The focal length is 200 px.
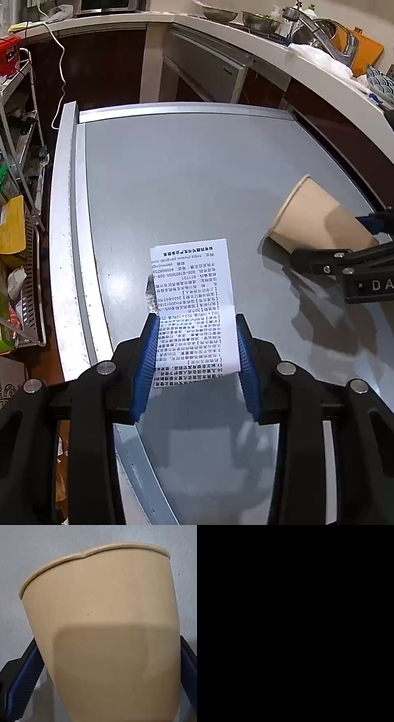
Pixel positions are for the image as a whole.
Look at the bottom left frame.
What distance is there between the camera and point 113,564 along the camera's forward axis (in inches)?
3.39

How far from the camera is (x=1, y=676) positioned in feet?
0.275

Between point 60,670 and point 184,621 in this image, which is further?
point 184,621

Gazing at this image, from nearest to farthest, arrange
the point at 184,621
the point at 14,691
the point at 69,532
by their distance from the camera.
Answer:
the point at 14,691, the point at 184,621, the point at 69,532

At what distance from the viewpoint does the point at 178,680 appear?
92 millimetres

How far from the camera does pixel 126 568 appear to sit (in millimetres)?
86

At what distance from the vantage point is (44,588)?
93 mm

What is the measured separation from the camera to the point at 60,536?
153 millimetres

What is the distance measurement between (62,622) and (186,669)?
0.064m

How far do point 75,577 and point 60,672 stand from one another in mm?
44

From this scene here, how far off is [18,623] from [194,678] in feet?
0.398

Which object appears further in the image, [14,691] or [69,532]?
[69,532]

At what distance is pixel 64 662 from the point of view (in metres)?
0.089

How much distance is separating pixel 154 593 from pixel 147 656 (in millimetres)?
28

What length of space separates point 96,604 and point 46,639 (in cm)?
3.0

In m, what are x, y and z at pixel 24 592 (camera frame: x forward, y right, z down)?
(0.104, -0.040, -0.016)

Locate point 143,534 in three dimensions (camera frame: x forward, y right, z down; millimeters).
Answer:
(143, 34, -68)

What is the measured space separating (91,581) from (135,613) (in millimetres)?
23

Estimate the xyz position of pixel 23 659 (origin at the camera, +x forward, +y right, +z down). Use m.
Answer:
(0.095, -0.037, 0.018)

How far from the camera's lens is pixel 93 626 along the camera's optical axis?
84 mm

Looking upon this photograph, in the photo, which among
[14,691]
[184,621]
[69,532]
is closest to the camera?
[14,691]

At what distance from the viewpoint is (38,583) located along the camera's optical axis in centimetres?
9.4
